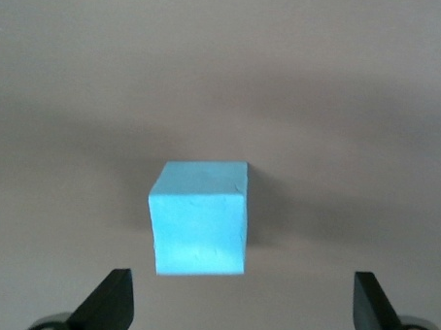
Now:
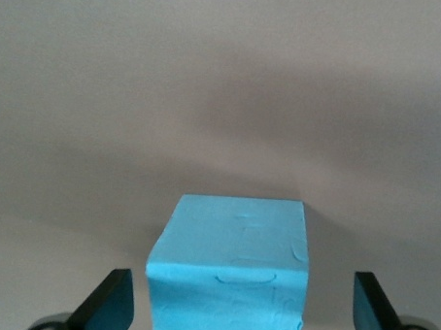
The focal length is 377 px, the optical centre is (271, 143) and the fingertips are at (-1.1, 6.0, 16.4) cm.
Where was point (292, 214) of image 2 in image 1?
[239, 169]
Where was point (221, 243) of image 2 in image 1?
[194, 184]
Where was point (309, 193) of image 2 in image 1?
[250, 156]
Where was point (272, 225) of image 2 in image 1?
[224, 175]
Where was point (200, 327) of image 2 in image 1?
[183, 232]
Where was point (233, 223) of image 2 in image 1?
[200, 175]
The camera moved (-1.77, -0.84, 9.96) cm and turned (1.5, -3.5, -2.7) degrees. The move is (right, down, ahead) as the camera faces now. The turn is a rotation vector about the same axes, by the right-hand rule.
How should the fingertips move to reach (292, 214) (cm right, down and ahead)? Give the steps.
Match in image 1: (239, 169)
Lens distortion: small
Corrected for the turn = (239, 169) rotated by (-1.5, 3.5, 2.7) degrees = (261, 178)
Disparity in y = 178 - 214 = -36 px
Pixels from centre = 178 - 143 = 35 px
Depth = (focal length × move down - pixels from centre × move ahead) / disparity = (377 × (-0.84) - 35 × 9.96) / (-36) = (-316.68 - 348.6) / (-36) = -665.28 / (-36) = 18.5 cm
Right of the camera = (x - centre x) × depth / focal length = (292 - 271) × 18.5 / 377 = 1.0 cm
Down from the camera = (y - centre y) × depth / focal length = (214 - 143) × 18.5 / 377 = 3.5 cm
From the fingertips = (right, down, depth) - fingertips = (1.0, 3.5, 18.5) - (-1.1, 6.0, 16.4) = (2.1, -2.5, 2.1) cm
Between the fingers? no
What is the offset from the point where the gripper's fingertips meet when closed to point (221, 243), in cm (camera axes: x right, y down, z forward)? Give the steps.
Match in image 1: (194, 184)
Lens distortion: small
Corrected for the turn = (194, 184) rotated by (-1.5, 3.5, 2.7) degrees = (215, 190)
Disparity in y = 190 - 243 = -53 px
Pixels from centre = 190 - 143 = 47 px
Depth = (focal length × move down - pixels from centre × move ahead) / disparity = (377 × (-0.84) - 47 × 9.96) / (-53) = (-316.68 - 468.12) / (-53) = -784.8 / (-53) = 14.8 cm
Right of the camera = (x - centre x) × depth / focal length = (221 - 271) × 14.8 / 377 = -2.0 cm
Down from the camera = (y - centre y) × depth / focal length = (243 - 143) × 14.8 / 377 = 3.9 cm
From the fingertips = (right, down, depth) - fingertips = (-2.0, 3.9, 14.8) - (-1.1, 6.0, 16.4) = (-0.9, -2.1, -1.6) cm
Between the fingers? no
